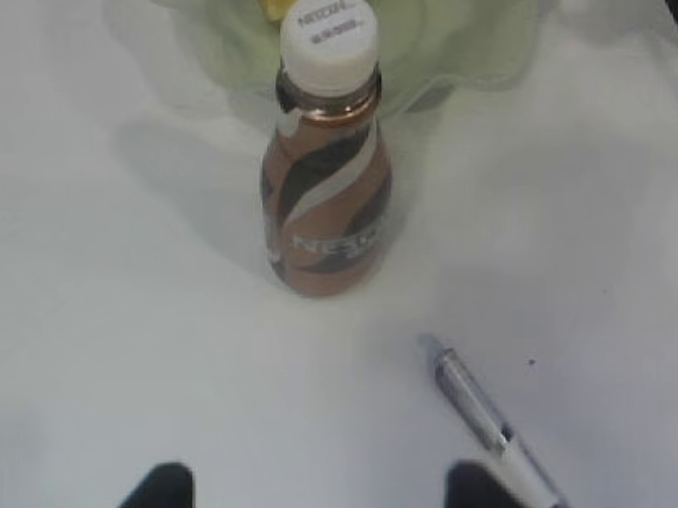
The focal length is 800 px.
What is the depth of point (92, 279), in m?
0.41
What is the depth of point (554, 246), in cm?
41.0
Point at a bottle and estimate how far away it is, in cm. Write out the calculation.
Position in the image: (326, 162)
Edges: (271, 143), (383, 143)
Span in pixels = 383 − 271 = 112 px
True span ≈ 4.3 cm
Distance from the camera = focal length × true span / span in pixels = 800 × 4.3 / 112 = 30.7 cm
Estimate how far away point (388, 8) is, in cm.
46.5
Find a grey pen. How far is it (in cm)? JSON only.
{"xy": [515, 468], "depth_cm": 36.1}
